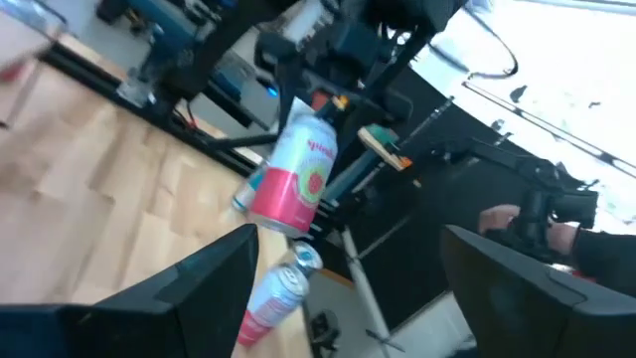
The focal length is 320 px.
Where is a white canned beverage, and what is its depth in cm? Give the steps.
Location: (241, 193)
Edge pixels: (237, 209), (259, 165)
Apparent size = sqrt((259 - 237)^2 + (209 - 165)^2) = 49 px
Real size: about 11.0 cm
Distance = focal length * real size / apparent size = 320 * 11.0 / 49 = 71.8 cm
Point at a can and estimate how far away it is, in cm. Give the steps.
Location: (290, 190)
Edge pixels: (275, 228), (319, 118)
Apparent size = sqrt((319 - 275)^2 + (228 - 118)^2) = 118 px
Real size: about 12.4 cm
Distance = focal length * real size / apparent size = 320 * 12.4 / 118 = 33.6 cm
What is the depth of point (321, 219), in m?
0.998
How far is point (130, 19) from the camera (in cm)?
333.6
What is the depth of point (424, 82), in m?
3.608
